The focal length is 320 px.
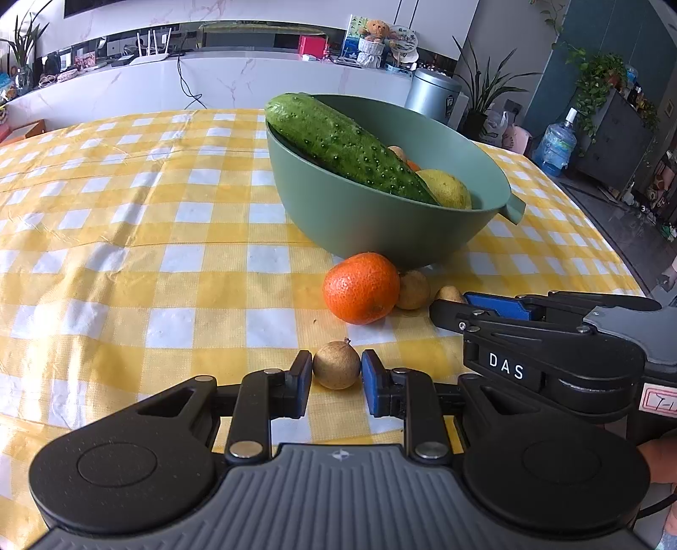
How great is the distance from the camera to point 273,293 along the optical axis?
20.1cm

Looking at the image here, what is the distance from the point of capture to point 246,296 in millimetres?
195

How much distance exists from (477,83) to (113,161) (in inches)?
78.88

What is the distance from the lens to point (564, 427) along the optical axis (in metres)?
0.057

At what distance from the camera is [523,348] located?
11.1 cm

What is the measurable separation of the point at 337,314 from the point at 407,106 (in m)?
1.597

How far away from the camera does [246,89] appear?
1.306 meters

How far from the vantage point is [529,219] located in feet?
1.194

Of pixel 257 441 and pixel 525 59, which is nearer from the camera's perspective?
pixel 257 441

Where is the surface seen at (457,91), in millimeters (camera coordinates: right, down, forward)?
(588, -956, 1286)

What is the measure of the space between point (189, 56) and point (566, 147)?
2.523m

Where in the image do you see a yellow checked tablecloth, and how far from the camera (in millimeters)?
(126, 253), 195 millimeters

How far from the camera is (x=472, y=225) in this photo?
0.181m

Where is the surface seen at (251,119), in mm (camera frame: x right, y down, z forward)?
(-122, -228, 385)

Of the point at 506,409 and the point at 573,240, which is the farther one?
the point at 573,240

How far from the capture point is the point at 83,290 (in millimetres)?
162

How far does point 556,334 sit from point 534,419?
0.234 ft
